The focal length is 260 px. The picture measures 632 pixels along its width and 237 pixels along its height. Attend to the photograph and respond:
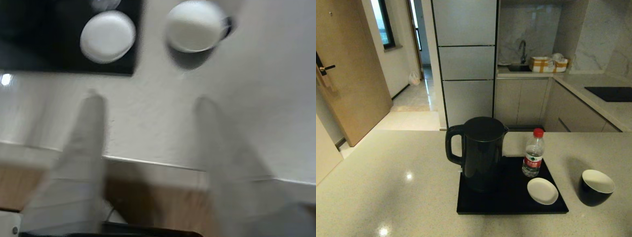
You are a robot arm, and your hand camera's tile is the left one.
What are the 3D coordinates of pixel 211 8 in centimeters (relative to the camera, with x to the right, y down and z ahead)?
(7.8, -16.4, 40.7)

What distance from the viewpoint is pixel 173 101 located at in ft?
1.542

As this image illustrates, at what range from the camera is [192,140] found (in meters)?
0.456

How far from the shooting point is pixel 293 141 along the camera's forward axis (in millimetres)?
453

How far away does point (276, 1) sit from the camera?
51.1 centimetres

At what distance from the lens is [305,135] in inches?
17.88

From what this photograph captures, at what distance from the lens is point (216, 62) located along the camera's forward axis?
48.4 cm

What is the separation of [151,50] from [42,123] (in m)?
0.244

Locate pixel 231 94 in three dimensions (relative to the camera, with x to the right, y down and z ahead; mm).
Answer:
(124, -40, 470)

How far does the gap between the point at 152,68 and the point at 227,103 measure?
145 millimetres

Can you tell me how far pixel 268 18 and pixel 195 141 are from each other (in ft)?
0.858

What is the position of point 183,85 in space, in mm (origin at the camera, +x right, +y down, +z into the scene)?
(44, -57, 476)

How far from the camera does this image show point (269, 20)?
0.502m

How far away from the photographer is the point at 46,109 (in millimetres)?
477

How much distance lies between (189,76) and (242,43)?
11.4 cm

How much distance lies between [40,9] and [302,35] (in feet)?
1.590

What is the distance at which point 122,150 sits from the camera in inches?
17.99

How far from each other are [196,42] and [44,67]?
0.949 feet
